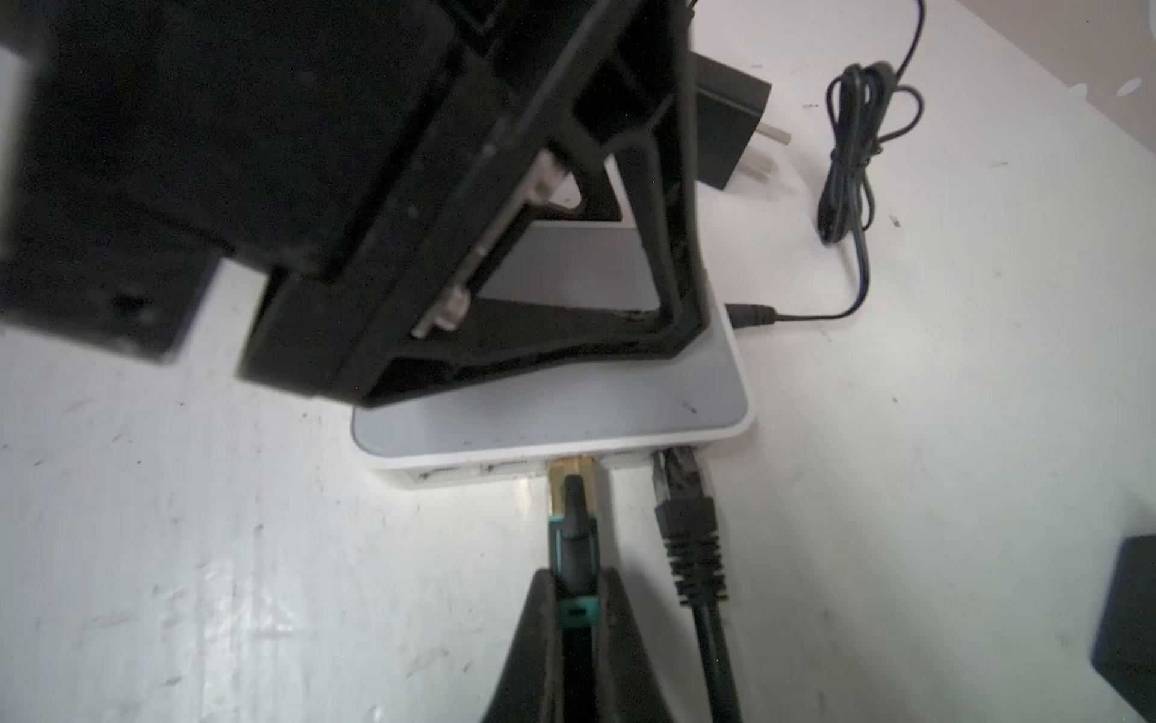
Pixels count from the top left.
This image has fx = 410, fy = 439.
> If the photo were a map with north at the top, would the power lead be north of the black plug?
yes
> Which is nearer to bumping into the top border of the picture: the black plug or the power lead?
the power lead
